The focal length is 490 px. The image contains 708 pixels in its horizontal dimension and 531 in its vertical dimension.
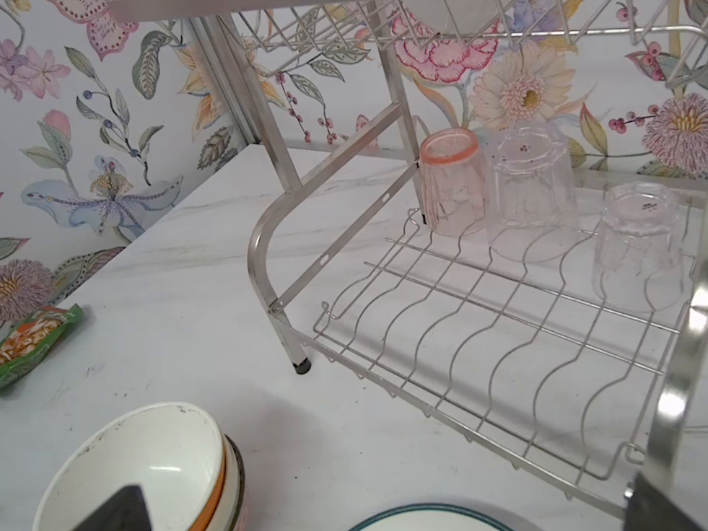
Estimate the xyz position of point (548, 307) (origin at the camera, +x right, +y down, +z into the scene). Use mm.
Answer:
(182, 35, 444)

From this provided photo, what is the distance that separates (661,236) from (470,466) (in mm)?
206

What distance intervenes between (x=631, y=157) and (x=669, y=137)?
0.045 metres

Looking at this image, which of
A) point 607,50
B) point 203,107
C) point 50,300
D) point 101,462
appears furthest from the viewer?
point 203,107

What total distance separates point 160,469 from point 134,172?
57.1 centimetres

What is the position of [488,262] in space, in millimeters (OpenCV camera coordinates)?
(143, -4, 503)

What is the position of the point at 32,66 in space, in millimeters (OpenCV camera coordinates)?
(-441, -259, 682)

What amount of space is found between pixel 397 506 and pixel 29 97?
69.4 centimetres

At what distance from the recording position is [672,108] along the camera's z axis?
0.503 m

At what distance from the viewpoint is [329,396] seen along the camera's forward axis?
45.5 cm

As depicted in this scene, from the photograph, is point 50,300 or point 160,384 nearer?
point 160,384

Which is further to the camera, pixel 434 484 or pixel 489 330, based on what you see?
pixel 489 330

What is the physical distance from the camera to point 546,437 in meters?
0.361

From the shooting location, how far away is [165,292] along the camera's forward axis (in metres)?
0.654

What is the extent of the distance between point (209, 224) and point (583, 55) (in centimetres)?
55.0

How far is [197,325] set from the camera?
585mm

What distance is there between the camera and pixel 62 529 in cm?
33.1

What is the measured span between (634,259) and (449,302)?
0.609ft

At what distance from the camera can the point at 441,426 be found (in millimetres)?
396

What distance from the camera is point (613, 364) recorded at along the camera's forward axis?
386 millimetres

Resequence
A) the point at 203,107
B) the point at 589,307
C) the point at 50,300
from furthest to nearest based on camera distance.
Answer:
the point at 203,107
the point at 50,300
the point at 589,307

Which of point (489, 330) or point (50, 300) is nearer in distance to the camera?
point (489, 330)

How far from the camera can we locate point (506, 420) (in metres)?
0.382
